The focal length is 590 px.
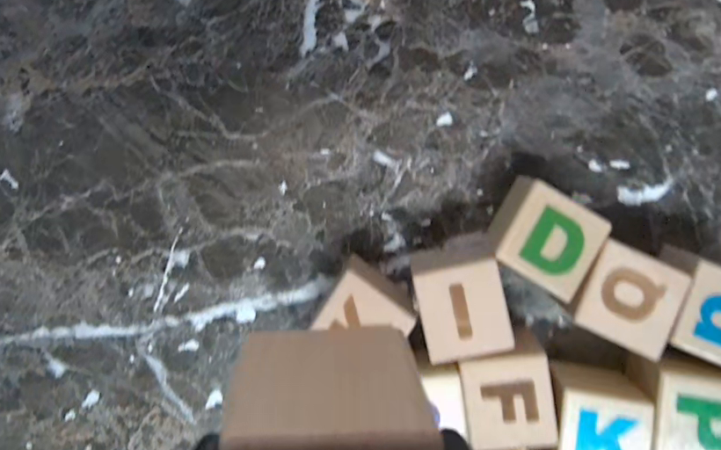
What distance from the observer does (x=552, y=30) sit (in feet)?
0.76

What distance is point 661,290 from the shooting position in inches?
8.37

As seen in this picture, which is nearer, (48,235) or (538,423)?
(538,423)

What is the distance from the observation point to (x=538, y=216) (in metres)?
0.21

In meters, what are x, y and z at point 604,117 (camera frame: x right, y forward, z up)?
(0.095, 0.235, 0.041)

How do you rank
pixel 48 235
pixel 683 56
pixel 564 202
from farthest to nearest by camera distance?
1. pixel 48 235
2. pixel 683 56
3. pixel 564 202

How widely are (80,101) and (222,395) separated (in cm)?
13.2

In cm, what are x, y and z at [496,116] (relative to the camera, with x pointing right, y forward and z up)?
(5.3, 23.7, 4.2)

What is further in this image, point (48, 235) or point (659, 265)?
point (48, 235)

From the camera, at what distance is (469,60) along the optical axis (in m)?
0.23

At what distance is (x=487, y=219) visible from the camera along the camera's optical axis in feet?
0.80

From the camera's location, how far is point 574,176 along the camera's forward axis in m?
0.24

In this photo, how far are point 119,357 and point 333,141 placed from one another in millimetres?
126

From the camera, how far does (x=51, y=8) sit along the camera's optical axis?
24.1cm

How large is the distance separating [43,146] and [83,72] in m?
0.04

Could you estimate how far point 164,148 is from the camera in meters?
0.25

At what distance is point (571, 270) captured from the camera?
21.3cm

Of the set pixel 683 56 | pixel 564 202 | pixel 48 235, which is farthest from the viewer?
pixel 48 235

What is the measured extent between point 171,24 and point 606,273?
0.626 ft

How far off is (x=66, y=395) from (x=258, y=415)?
0.21 m

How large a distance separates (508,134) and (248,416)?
180mm

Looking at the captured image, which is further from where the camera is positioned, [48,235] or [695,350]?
[48,235]

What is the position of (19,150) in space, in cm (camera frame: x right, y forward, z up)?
(-15.1, 24.9, 3.1)
